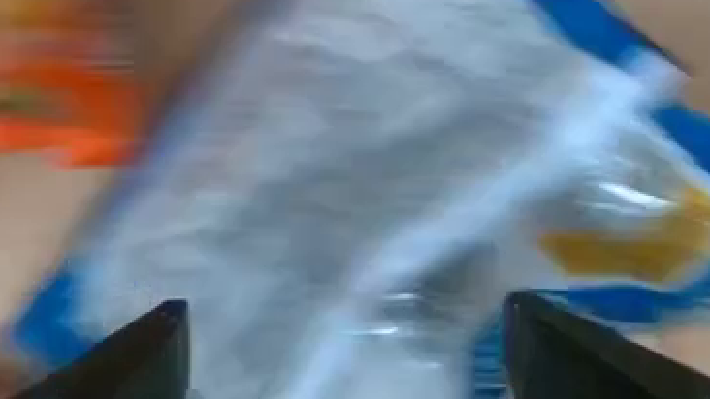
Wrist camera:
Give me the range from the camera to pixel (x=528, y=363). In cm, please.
10.0
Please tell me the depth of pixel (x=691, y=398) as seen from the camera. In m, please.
0.073
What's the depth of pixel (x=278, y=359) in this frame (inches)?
6.3
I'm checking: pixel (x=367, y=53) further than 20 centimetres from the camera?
Nope.
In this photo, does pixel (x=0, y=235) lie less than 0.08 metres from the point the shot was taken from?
Nope.
